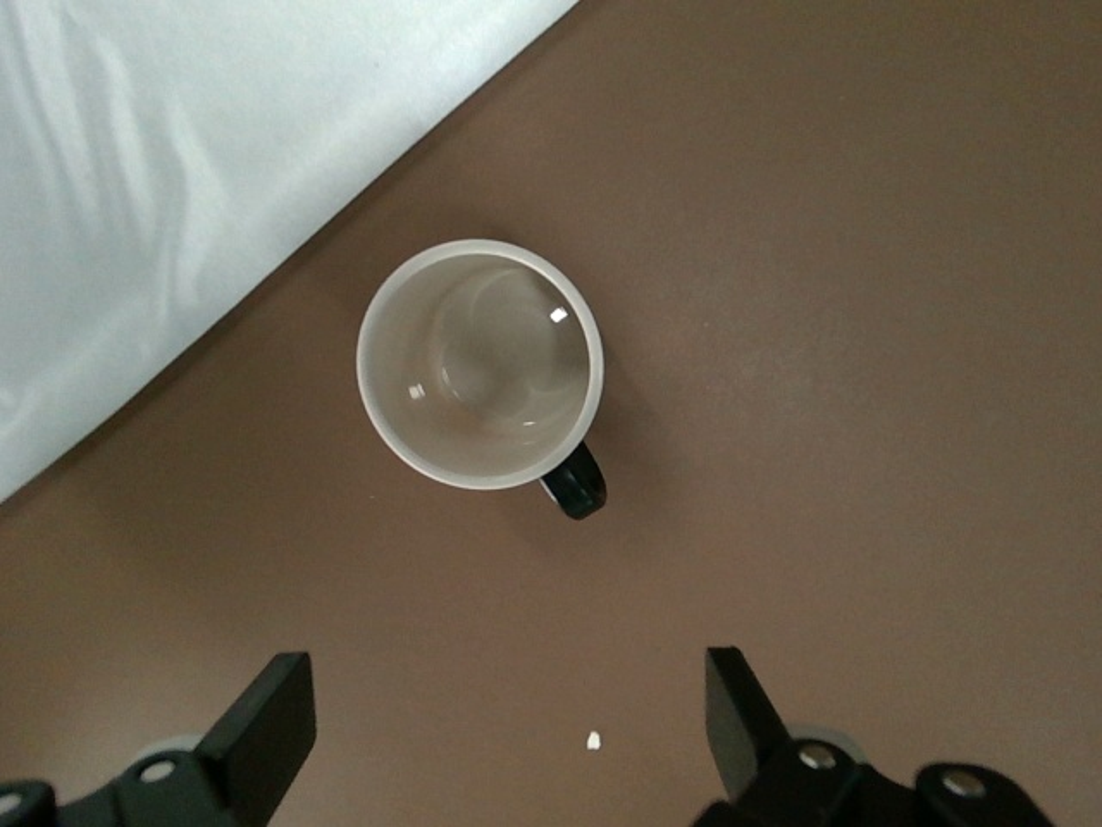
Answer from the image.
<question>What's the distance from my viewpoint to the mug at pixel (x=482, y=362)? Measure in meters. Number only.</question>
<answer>0.339</answer>
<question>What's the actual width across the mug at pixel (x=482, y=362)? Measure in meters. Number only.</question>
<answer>0.096</answer>
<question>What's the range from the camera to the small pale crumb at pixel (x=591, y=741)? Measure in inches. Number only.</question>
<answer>14.4</answer>
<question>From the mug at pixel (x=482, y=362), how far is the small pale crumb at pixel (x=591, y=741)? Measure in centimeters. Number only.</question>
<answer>21.5</answer>
